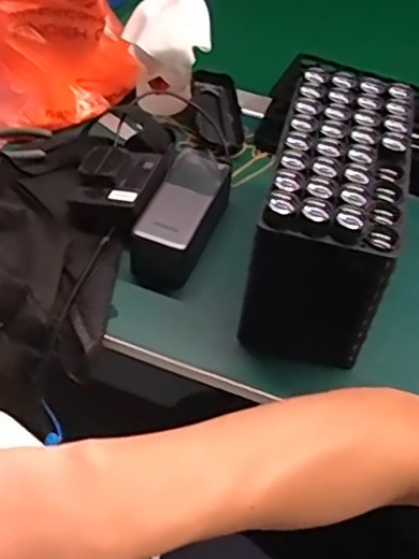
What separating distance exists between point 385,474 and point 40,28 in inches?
20.90

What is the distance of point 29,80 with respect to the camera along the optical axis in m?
0.674

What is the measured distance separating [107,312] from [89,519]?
0.308 metres

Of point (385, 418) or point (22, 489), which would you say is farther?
point (385, 418)

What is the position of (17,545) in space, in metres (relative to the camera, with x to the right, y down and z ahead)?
(-0.072, 0.099, 0.252)

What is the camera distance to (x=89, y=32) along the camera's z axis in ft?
2.145

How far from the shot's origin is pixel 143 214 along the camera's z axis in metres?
0.572

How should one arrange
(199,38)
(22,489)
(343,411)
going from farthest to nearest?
(199,38) → (343,411) → (22,489)

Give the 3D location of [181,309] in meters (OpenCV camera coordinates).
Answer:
(-0.025, 0.025, 0.578)

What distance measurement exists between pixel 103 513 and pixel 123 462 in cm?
2.3

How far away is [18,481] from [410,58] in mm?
1089

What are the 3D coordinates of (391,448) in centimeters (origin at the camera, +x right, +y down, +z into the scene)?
(9.7, 9.0, 36.4)

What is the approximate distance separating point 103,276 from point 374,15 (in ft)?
2.451

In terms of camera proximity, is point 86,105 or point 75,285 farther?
point 86,105

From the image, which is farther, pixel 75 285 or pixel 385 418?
pixel 75 285

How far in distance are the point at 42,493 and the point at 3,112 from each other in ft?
1.769

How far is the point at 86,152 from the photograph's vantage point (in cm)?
65.7

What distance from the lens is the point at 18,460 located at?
0.867 feet

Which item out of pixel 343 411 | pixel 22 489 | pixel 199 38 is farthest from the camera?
pixel 199 38

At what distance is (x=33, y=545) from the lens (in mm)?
253

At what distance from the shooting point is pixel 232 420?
1.116ft

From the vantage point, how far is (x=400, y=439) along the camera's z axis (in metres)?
0.369

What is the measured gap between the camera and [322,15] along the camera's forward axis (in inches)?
44.38
